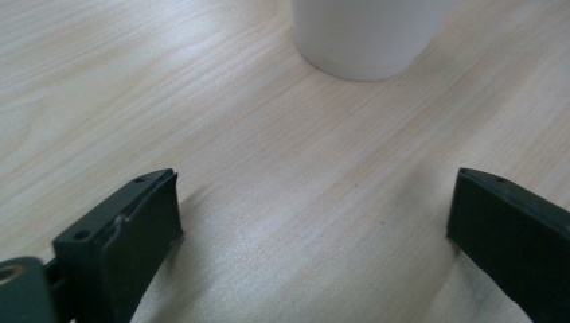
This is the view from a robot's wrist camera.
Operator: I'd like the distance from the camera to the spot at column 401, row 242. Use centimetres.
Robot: Approx. 10.1 centimetres
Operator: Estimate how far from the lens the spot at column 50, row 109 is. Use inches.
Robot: Approx. 4.8 inches
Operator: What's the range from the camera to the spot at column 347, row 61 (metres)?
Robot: Approx. 0.122 metres
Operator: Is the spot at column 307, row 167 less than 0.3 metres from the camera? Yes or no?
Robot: Yes
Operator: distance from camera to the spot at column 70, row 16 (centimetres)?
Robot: Approx. 14.9 centimetres
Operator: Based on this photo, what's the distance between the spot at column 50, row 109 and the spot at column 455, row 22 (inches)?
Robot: Approx. 7.8 inches
